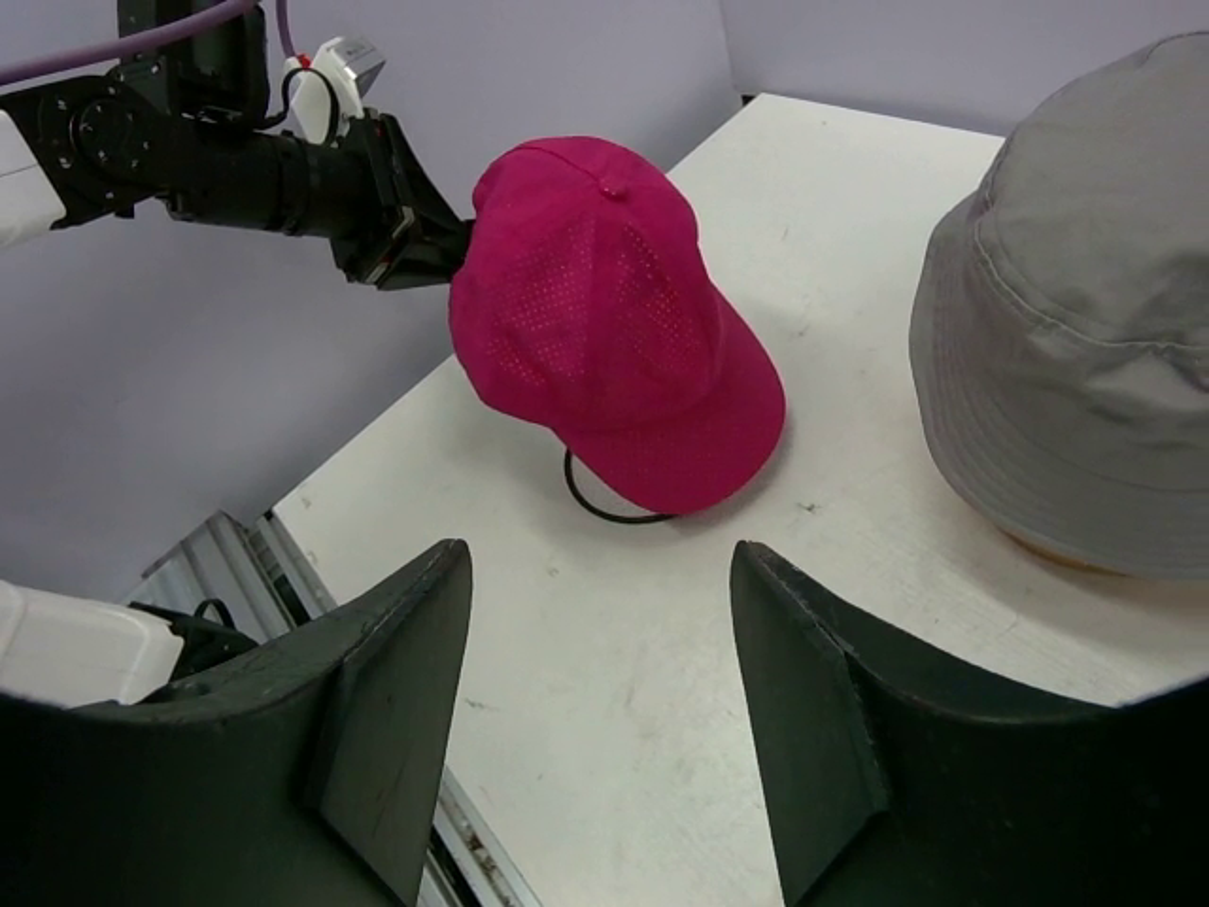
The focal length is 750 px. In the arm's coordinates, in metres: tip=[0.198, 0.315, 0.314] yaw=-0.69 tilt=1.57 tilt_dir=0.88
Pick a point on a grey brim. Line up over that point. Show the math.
Grey brim: at (1147, 533)
Where the gripper would land: (816, 863)
Offset right in the image ≈ 0.180 m
Offset up in the image ≈ 0.103 m
Image right, in the arm's axes = (cos(yaw), sin(yaw)) = (cos(-0.69), sin(-0.69)) = (0.771, -0.637)
Image up, in the arm's axes = (-sin(yaw), cos(yaw)) = (0.637, 0.771)
Move = offset right * image right + offset up * image up = 0.180 * (0.771, -0.637) + 0.103 * (0.637, 0.771) = (0.204, -0.035) m
Goal = tip + move = (0.198, 0.315) + (0.204, -0.035) = (0.402, 0.280) m
Distance to move = sqrt(0.204^2 + (-0.035)^2) = 0.207 m
Lined up already (within 0.02 m)? 0.207 >= 0.02, so no
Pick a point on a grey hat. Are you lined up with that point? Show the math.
Grey hat: at (1060, 320)
Where the gripper would land: (816, 863)
Offset right in the image ≈ 0.151 m
Offset up in the image ≈ 0.145 m
Image right, in the arm's axes = (cos(yaw), sin(yaw)) = (cos(-0.69), sin(-0.69)) = (0.771, -0.637)
Image up, in the arm's axes = (-sin(yaw), cos(yaw)) = (0.637, 0.771)
Move = offset right * image right + offset up * image up = 0.151 * (0.771, -0.637) + 0.145 * (0.637, 0.771) = (0.209, 0.016) m
Goal = tip + move = (0.198, 0.315) + (0.209, 0.016) = (0.407, 0.331) m
Distance to move = sqrt(0.209^2 + 0.016^2) = 0.210 m
Lined up (within 0.02 m)? 0.210 >= 0.02, so no
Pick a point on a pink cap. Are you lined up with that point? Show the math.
Pink cap: at (597, 335)
Where the gripper would land: (816, 863)
Offset right in the image ≈ -0.049 m
Offset up in the image ≈ 0.229 m
Image right, in the arm's axes = (cos(yaw), sin(yaw)) = (cos(-0.69), sin(-0.69)) = (0.771, -0.637)
Image up, in the arm's axes = (-sin(yaw), cos(yaw)) = (0.637, 0.771)
Move = offset right * image right + offset up * image up = -0.049 * (0.771, -0.637) + 0.229 * (0.637, 0.771) = (0.108, 0.208) m
Goal = tip + move = (0.198, 0.315) + (0.108, 0.208) = (0.306, 0.523) m
Distance to move = sqrt(0.108^2 + 0.208^2) = 0.234 m
Lined up (within 0.02 m)? 0.234 >= 0.02, so no
